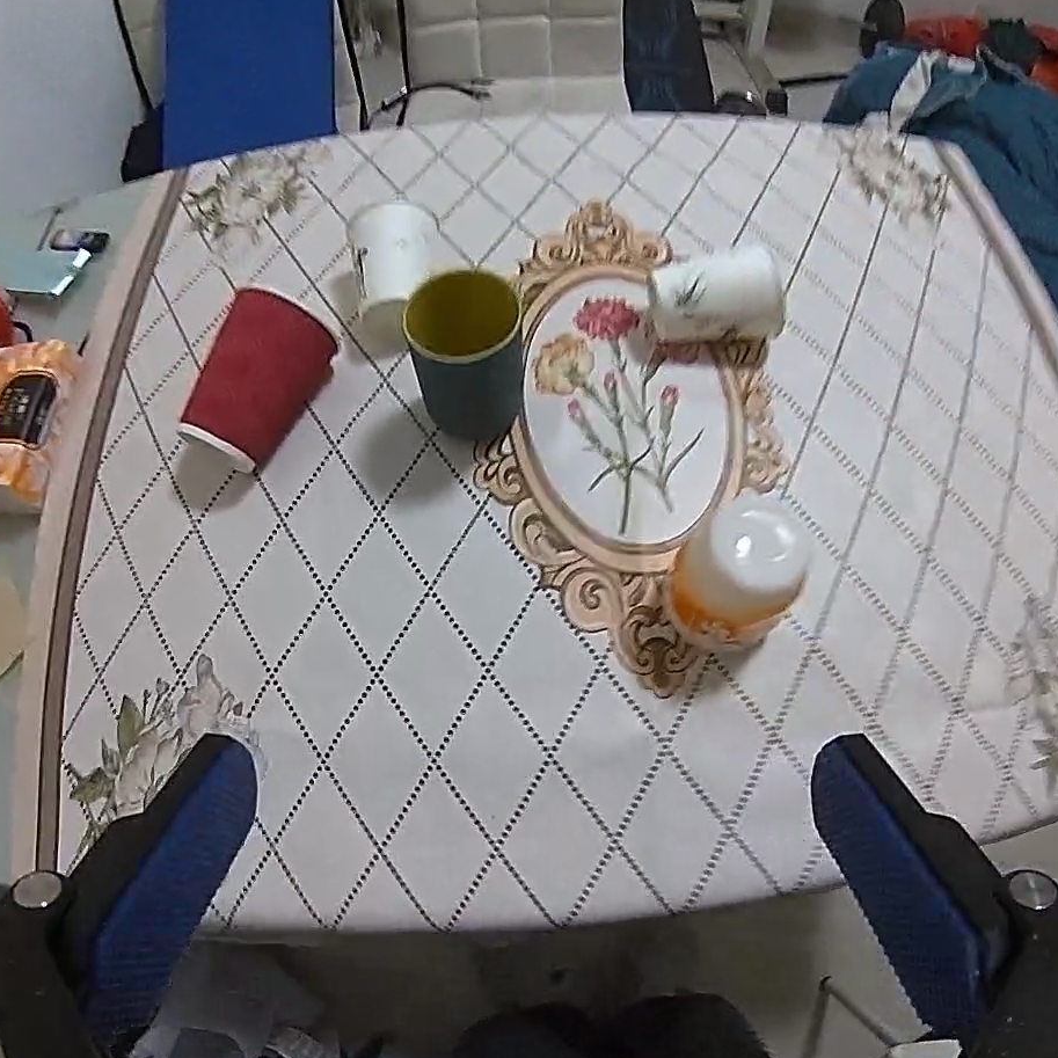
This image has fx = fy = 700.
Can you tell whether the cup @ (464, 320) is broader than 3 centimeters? yes
